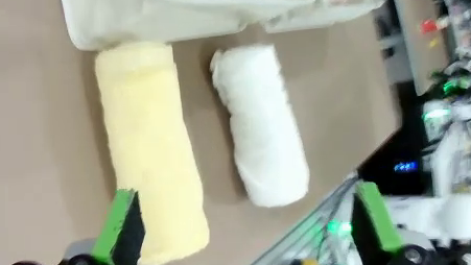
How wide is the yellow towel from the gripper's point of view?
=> Approx. 0.077 m.
